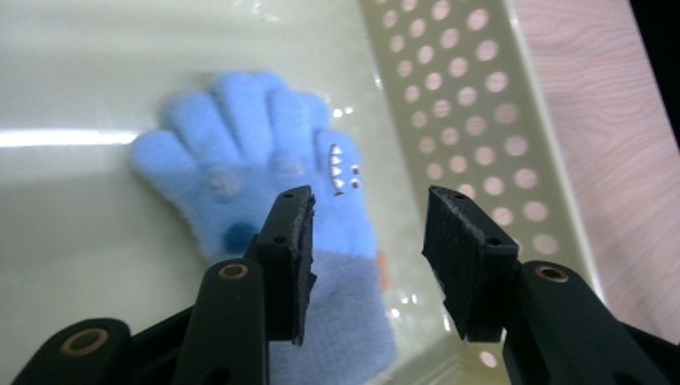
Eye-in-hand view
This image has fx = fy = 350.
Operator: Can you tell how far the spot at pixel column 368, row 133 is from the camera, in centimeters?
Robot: 20.1
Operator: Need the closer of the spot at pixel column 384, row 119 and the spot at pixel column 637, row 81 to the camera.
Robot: spot at pixel column 384, row 119
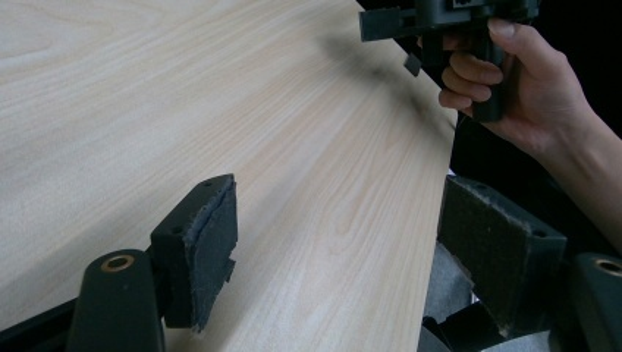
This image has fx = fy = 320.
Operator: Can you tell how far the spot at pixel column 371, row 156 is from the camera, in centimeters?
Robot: 23.7
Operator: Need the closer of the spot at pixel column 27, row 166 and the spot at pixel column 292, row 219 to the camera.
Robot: spot at pixel column 27, row 166
